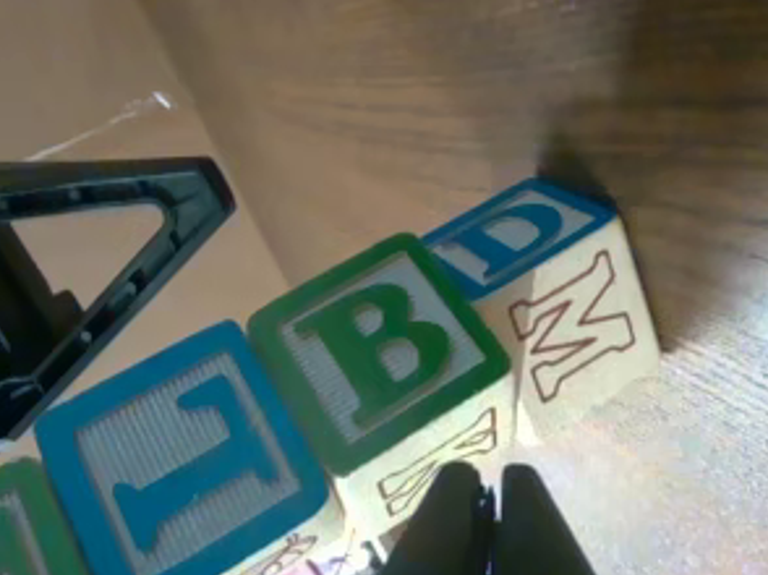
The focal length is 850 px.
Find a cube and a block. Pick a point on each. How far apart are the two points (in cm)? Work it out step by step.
Cube: pixel (382, 356), depth ≈ 12.1 cm
Block: pixel (186, 474), depth ≈ 10.9 cm
Difference in the image plane ≈ 2.7 cm
Depth difference = 12.1 − 10.9 = 1.2 cm
Total distance = √(difference in the image plane² + depth difference²) = √(2.7² + 1.2²) = 3.0 cm
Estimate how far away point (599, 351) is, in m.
0.143
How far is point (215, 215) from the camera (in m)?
0.206
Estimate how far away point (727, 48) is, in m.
0.097
